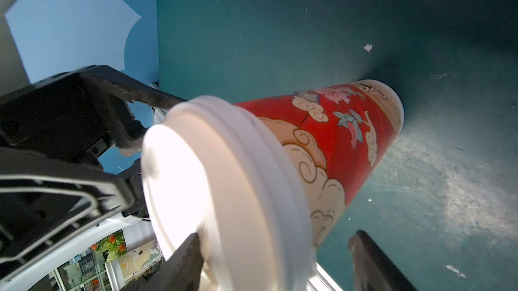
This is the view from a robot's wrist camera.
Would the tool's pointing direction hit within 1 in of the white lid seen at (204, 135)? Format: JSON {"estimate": false}
